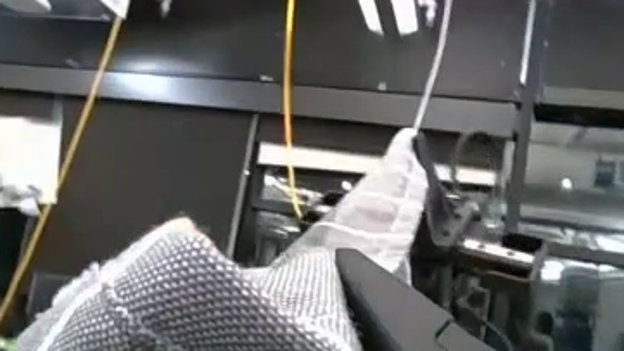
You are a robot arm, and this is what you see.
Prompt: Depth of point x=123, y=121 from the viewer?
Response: Around 399.8cm.

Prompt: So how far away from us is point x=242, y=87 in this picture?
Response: About 379.9cm.

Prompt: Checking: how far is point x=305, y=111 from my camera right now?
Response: The depth is 364.8cm.

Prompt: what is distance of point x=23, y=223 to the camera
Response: The camera is 417.3cm from point x=23, y=223.

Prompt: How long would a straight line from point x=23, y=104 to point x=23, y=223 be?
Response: Around 96.6cm.

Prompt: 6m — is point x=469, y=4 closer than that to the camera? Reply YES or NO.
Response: YES.

